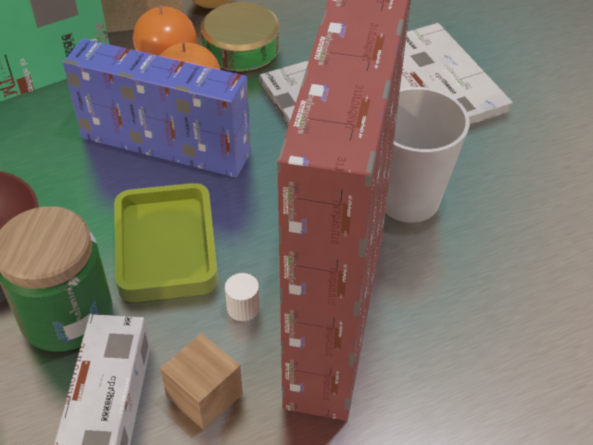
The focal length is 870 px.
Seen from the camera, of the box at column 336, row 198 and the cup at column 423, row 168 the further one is the cup.
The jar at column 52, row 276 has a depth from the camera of 63 centimetres.
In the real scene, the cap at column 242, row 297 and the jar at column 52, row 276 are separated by 15 centimetres, point to point.
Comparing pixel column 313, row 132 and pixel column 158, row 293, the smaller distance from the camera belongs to pixel column 313, row 132.
